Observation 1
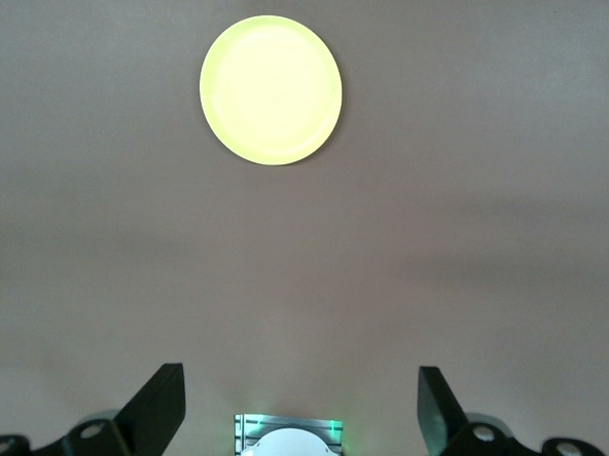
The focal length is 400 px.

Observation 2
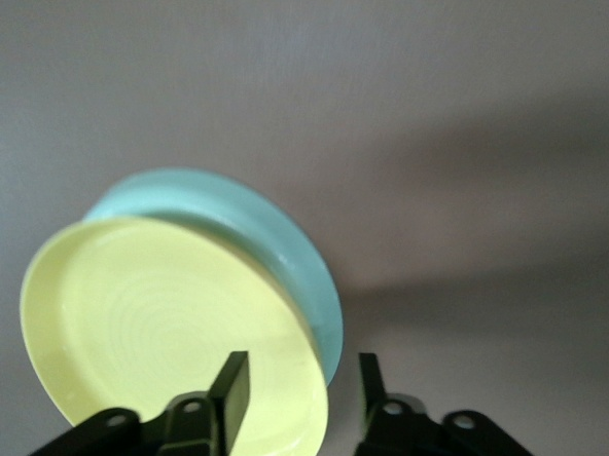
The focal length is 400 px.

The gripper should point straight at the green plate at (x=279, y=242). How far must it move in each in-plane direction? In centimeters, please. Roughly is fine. 2cm to the left, then 5cm up
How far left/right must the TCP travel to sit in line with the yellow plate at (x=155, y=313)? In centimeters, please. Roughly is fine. 9cm to the left
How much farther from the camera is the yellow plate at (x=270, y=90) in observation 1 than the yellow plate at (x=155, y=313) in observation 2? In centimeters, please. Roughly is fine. 29cm
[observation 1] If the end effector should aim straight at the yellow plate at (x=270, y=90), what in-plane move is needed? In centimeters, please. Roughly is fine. 7cm to the left, then 20cm up
